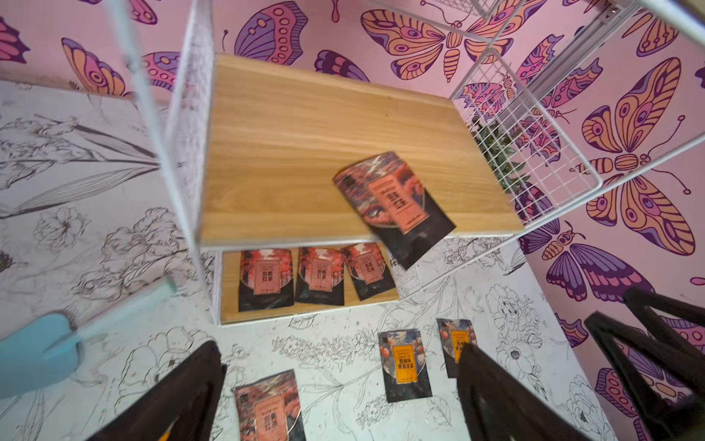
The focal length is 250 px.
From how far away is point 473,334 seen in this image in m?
0.460

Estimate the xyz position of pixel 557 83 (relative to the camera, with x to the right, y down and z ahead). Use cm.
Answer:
(52.8, -30.2, 59.8)

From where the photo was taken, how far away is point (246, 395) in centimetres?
31.0

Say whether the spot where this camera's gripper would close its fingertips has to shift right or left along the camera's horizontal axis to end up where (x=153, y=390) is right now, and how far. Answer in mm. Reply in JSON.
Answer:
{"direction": "left", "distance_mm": 54}

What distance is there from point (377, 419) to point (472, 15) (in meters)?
0.672

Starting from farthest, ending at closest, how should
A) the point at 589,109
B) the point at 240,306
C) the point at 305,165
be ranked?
the point at 589,109 → the point at 240,306 → the point at 305,165

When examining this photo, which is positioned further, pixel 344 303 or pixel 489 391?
pixel 344 303

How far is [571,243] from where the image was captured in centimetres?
58.5

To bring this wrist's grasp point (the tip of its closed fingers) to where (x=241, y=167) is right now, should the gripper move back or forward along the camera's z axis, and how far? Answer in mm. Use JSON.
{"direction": "forward", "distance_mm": 78}

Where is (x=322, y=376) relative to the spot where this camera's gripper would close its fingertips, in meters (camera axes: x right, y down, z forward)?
(-0.026, 0.162, 0.255)

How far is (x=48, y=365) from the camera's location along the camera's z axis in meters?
0.266

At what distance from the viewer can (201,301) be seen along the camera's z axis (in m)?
0.346

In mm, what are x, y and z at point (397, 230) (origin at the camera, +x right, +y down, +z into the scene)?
(43, 10, 189)

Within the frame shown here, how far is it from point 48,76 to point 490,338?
899 mm

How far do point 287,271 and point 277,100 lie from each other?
9.64 inches

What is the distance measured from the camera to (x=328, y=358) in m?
0.364

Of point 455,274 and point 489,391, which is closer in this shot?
point 489,391

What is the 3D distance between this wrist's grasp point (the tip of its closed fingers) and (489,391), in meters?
0.050

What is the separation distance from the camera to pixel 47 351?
0.886 feet

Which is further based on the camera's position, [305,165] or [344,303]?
[344,303]

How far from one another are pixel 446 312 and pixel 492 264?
0.628 ft

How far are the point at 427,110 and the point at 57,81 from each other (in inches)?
24.24

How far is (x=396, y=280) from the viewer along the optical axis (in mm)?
462

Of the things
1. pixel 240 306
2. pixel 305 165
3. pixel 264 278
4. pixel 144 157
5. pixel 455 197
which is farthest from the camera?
pixel 144 157

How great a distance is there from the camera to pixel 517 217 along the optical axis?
249mm

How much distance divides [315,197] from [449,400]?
1.322ft

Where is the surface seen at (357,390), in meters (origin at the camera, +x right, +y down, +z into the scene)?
(0.024, 0.235, 0.356)
